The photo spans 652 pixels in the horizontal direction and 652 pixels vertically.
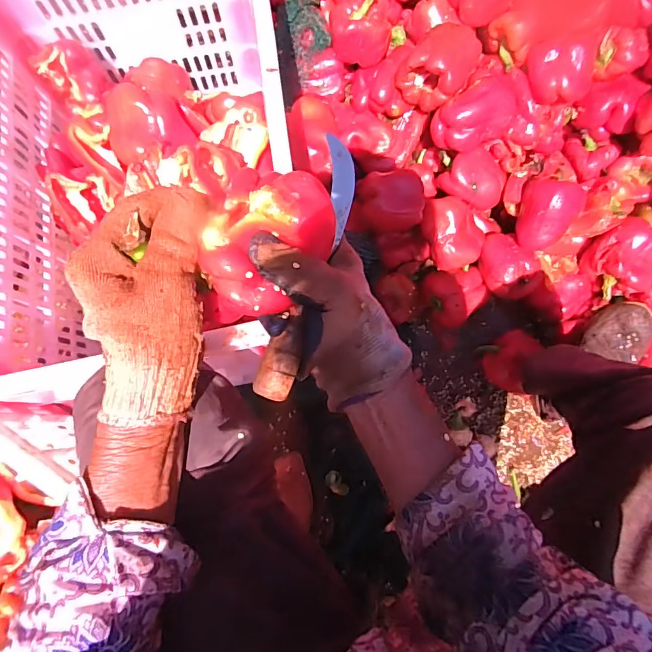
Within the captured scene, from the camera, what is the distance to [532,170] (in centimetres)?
66.0

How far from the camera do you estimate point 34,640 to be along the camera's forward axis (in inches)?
8.42

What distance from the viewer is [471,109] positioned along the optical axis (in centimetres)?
58.9

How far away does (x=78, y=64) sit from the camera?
0.587 metres

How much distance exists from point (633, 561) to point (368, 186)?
51.8cm

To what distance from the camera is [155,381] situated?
9.16 inches

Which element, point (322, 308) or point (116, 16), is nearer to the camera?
point (322, 308)

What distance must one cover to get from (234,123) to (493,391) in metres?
0.602

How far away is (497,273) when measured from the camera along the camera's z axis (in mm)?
697

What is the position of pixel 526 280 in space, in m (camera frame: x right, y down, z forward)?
(0.318, -0.073, 0.684)

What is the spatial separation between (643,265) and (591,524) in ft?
1.527

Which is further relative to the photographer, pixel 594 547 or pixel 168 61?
pixel 168 61

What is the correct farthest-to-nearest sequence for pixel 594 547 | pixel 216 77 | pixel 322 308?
pixel 216 77 > pixel 594 547 > pixel 322 308

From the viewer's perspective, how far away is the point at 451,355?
2.503 feet

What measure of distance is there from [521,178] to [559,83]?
134 mm

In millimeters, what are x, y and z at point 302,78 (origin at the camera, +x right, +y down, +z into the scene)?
(-39, -410, 708)

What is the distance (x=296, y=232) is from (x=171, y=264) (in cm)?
7.0

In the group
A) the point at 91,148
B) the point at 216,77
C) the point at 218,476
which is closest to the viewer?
the point at 218,476

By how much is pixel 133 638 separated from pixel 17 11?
27.42 inches

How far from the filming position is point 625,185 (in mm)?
670

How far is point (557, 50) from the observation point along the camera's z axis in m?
0.581

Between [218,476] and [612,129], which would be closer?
[218,476]

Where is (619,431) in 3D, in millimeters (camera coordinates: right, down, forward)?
(242, 87, 360)
